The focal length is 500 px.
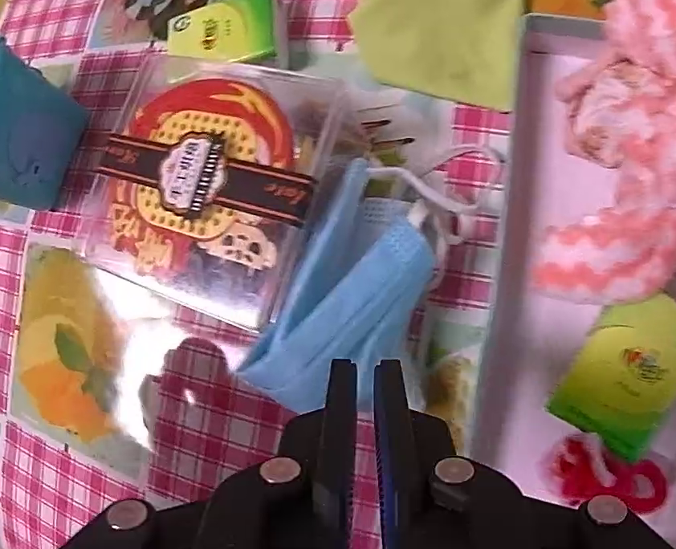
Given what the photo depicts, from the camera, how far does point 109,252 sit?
187mm

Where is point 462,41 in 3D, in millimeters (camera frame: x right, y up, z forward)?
(60, 112, 215)

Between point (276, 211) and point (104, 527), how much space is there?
12.0 centimetres

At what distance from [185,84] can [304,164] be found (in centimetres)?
6.8

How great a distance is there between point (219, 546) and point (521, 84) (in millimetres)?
201

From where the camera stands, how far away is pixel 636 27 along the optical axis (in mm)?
160

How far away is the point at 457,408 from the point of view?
20.5 cm

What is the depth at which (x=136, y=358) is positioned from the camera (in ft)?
0.803

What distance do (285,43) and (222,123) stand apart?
8.3 centimetres

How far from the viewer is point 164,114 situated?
0.610 ft

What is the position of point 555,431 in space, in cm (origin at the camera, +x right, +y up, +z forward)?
(9.2, -6.8, 18.9)

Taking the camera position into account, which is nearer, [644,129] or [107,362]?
[644,129]

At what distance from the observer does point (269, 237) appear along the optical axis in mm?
170

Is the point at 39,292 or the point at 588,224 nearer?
the point at 588,224

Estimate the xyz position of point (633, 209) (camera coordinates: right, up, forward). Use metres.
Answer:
(0.104, 0.022, 0.151)

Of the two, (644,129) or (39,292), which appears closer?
(644,129)

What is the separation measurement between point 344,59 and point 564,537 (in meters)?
0.230

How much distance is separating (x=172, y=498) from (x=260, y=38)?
23.8 cm

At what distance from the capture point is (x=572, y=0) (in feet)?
0.685

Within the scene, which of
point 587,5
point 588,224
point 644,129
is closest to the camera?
point 644,129

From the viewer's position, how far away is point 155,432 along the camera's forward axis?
0.776ft

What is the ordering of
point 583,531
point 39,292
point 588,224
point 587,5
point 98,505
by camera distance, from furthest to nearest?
1. point 39,292
2. point 98,505
3. point 587,5
4. point 588,224
5. point 583,531

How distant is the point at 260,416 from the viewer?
225 mm
